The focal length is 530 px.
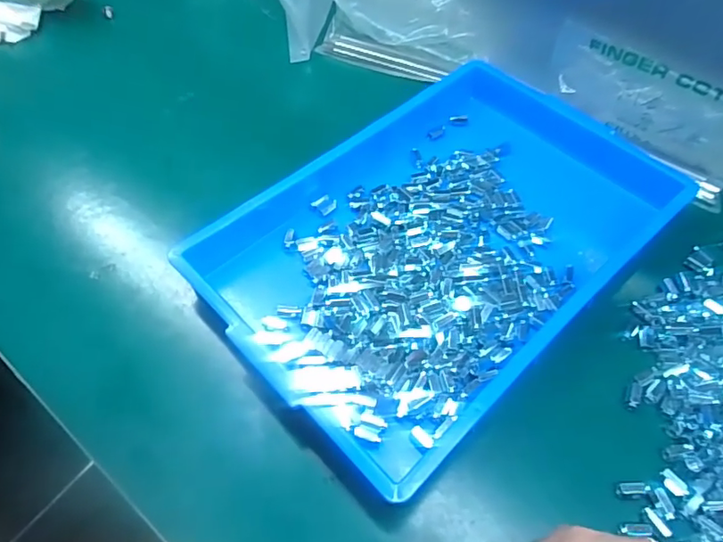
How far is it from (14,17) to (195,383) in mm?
616

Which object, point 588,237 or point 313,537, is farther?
point 588,237

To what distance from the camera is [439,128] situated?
599mm

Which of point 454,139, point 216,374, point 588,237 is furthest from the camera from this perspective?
point 454,139

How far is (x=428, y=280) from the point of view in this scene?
466mm

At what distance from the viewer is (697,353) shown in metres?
0.42

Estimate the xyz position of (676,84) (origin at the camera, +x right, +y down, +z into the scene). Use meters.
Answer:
(0.304, -0.180, 0.500)

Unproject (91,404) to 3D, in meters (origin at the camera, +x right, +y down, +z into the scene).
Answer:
(-0.218, 0.108, 0.437)

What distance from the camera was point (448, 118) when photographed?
0.61 meters

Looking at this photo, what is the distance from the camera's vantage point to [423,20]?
2.082ft

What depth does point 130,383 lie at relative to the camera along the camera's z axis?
17.73 inches

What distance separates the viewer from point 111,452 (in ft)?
1.35

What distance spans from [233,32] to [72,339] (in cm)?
55.3

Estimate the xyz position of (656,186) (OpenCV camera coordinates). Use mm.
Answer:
(290, -83, 509)

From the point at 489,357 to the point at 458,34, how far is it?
40.0 cm

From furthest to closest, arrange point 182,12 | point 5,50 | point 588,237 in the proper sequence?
point 182,12
point 5,50
point 588,237

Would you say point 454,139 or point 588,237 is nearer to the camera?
point 588,237

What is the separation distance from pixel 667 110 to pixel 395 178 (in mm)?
280

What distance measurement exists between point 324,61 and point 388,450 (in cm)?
52.2

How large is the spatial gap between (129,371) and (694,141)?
1.911 ft

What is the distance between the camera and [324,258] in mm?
506

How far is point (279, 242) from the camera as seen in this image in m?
0.52

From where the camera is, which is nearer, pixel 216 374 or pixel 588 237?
pixel 216 374
